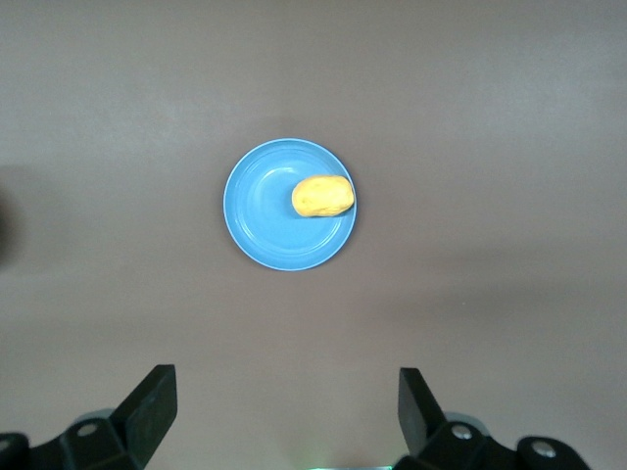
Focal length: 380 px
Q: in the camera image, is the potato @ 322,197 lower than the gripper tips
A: No.
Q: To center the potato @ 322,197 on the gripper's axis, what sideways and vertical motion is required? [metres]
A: Right: 0.024 m, up: 0.071 m.
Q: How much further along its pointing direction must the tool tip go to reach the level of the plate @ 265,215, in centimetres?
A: 43.3 cm.
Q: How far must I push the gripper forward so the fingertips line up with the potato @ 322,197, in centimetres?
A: 39.2 cm.
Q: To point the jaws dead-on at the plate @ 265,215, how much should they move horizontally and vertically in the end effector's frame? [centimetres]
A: Left: 6.4 cm, up: 4.2 cm.
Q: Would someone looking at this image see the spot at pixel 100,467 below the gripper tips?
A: Yes.
